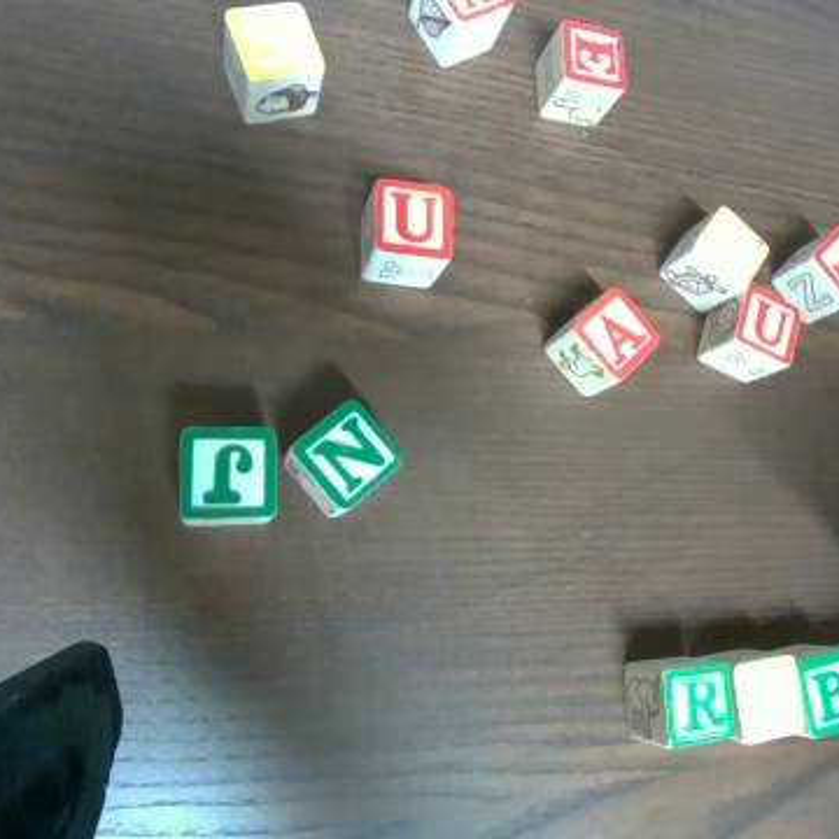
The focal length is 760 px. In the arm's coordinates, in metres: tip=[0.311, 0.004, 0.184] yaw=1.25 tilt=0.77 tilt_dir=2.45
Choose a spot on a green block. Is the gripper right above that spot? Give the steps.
Green block: at (227, 488)
Spot straight below the gripper: (298, 637)
Gap right in the image ≈ -0.030 m
Gap up in the image ≈ 0.048 m
Image right, in the arm's axes = (cos(yaw), sin(yaw)) = (cos(1.25), sin(1.25)) = (0.315, 0.949)
Image up, in the arm's axes = (-sin(yaw), cos(yaw)) = (-0.949, 0.315)
Move = gap right × image right + gap up × image up = -0.030 × (0.315, 0.949) + 0.048 × (-0.949, 0.315) = (-0.055, -0.013) m
Target = tip + move = (0.311, 0.004) + (-0.055, -0.013) = (0.256, -0.009) m
Length of the move = √((-0.055)² + (-0.013)²) = 0.057 m
Lined up (within 0.02 m)? 0.057 ≥ 0.02, so no
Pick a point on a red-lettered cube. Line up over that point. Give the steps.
Red-lettered cube: at (409, 231)
Spot straight below the gripper: (298, 637)
Gap right in the image ≈ 0.028 m
Gap up in the image ≈ 0.148 m
Image right, in the arm's axes = (cos(yaw), sin(yaw)) = (cos(1.25), sin(1.25)) = (0.315, 0.949)
Image up, in the arm's axes = (-sin(yaw), cos(yaw)) = (-0.949, 0.315)
Move = gap right × image right + gap up × image up = 0.028 × (0.315, 0.949) + 0.148 × (-0.949, 0.315) = (-0.132, 0.073) m
Target = tip + move = (0.311, 0.004) + (-0.132, 0.073) = (0.179, 0.077) m
Length of the move = √((-0.132)² + 0.073²) = 0.151 m
Lined up already (within 0.02 m)? 0.151 ≥ 0.02, so no
